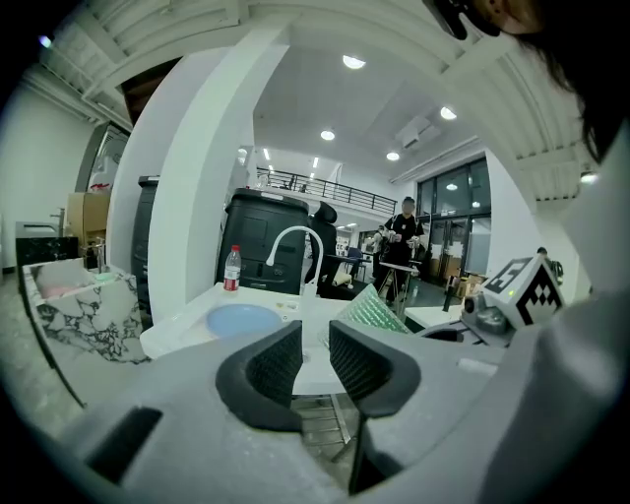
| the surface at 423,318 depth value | 67.8 cm |
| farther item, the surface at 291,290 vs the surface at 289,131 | The surface at 289,131 |
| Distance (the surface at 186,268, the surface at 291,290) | 65.8 cm |
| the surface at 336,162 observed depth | 667.7 cm |
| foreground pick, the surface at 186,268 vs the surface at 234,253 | The surface at 186,268 |
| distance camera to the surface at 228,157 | 58.9 cm |
